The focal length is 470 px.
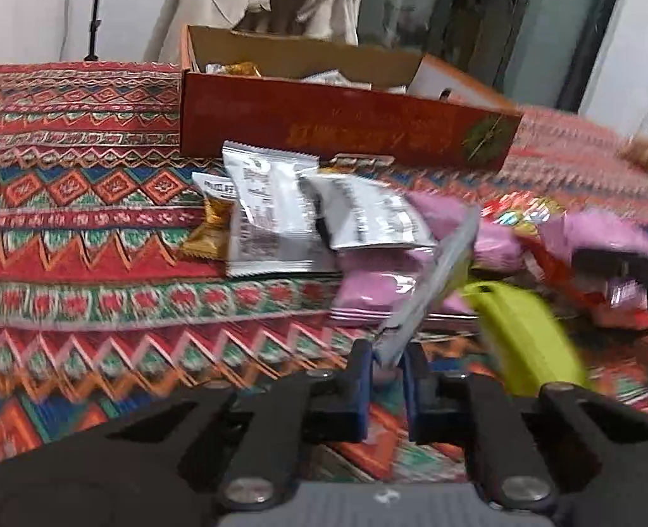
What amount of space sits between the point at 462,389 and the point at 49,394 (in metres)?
0.161

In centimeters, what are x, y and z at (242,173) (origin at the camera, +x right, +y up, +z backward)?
(-4.8, 5.2, -27.1)

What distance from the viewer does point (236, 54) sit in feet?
1.690

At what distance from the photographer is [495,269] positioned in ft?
0.899

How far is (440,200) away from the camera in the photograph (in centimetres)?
29.7

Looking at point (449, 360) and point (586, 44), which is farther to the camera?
point (586, 44)

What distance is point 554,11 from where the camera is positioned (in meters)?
2.100

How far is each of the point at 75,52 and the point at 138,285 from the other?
165.5 centimetres

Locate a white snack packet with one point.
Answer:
[431, 286]

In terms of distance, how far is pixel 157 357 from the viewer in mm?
195

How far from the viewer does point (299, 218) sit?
0.259 m

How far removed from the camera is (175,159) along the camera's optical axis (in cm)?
34.7

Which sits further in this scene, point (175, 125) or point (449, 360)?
point (175, 125)

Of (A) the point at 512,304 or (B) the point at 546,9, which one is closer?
(A) the point at 512,304

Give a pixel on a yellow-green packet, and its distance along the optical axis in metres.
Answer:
(526, 340), 0.216 metres

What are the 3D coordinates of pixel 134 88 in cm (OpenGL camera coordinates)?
(-21.5, 18.7, -46.8)

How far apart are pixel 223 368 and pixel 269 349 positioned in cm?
2.5

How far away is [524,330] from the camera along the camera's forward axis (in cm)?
22.2

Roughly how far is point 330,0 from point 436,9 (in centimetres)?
108.7
